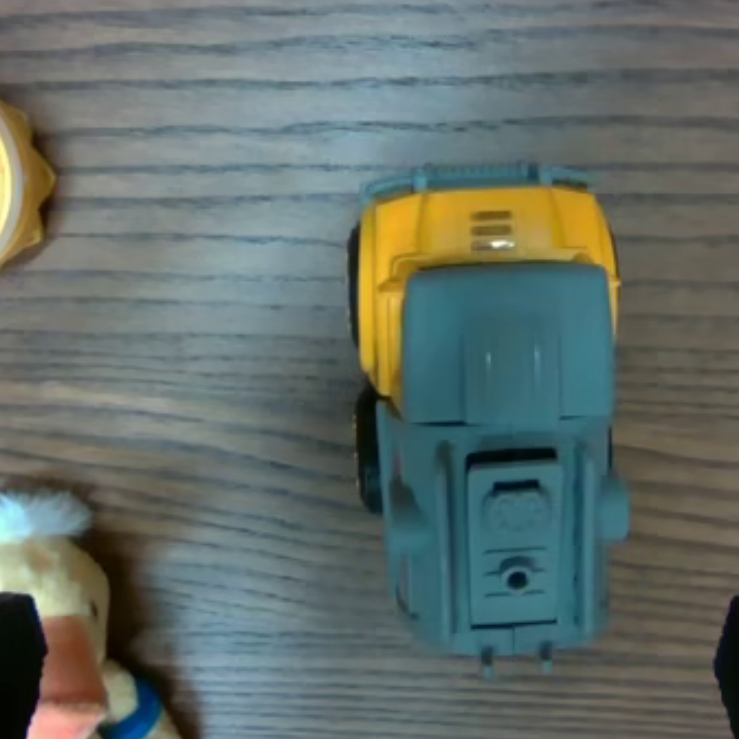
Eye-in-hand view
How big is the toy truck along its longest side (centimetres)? 10.9 centimetres
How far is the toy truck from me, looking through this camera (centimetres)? 14.6 centimetres
